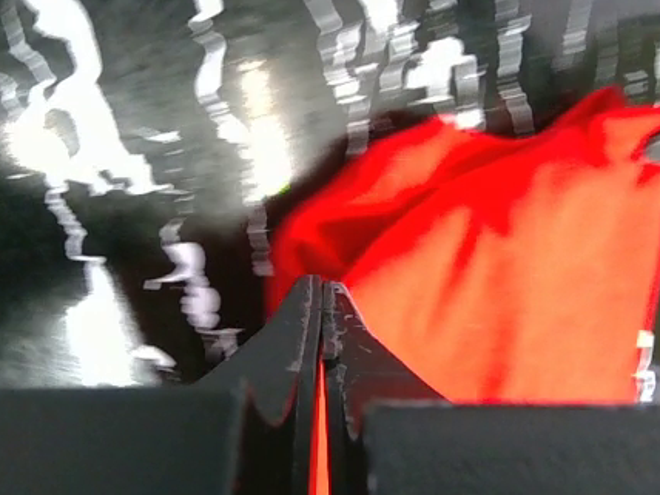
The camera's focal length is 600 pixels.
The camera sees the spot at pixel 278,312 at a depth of 4.7 inches.
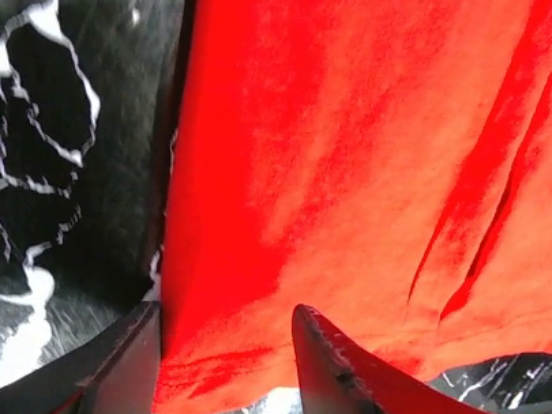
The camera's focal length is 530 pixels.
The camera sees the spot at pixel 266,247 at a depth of 6.0 inches.
